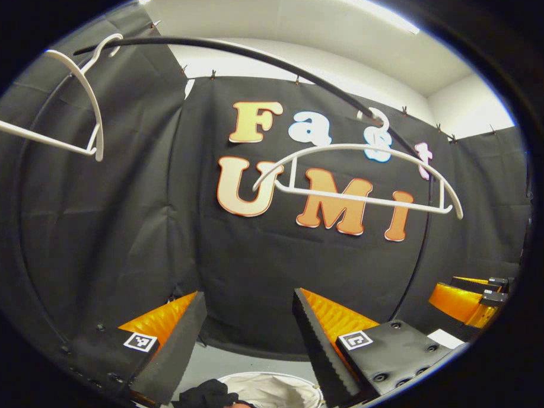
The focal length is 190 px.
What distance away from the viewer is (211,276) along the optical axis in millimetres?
889

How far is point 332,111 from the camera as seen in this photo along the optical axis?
3.092ft

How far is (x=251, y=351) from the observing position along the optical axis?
866mm

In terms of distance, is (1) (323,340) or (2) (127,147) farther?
(2) (127,147)

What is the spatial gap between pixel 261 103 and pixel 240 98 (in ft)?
0.451

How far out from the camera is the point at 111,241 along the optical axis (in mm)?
573

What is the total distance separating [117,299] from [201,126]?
1.137m

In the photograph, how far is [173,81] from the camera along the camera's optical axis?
0.793 metres

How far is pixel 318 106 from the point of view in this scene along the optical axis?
94.9 centimetres

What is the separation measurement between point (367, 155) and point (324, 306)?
98.3 cm

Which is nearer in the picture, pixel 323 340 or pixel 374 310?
pixel 323 340

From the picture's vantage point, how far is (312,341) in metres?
0.082

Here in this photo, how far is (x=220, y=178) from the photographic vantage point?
91.8cm

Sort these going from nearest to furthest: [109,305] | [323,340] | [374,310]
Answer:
[323,340] < [109,305] < [374,310]

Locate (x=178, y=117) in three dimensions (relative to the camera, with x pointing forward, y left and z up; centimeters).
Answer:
(93.2, 54.5, 60.7)

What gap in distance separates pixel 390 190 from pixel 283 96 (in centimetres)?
84.0

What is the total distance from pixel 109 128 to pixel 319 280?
1205mm

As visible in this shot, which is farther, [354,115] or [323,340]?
[354,115]

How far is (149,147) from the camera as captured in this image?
0.759 meters

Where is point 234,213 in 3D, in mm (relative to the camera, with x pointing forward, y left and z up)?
(907, 184, -54)

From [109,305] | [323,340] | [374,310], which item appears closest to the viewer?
[323,340]

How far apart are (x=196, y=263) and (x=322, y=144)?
0.974 metres

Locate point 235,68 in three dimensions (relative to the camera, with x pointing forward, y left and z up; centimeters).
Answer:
(100.6, 21.7, 110.5)
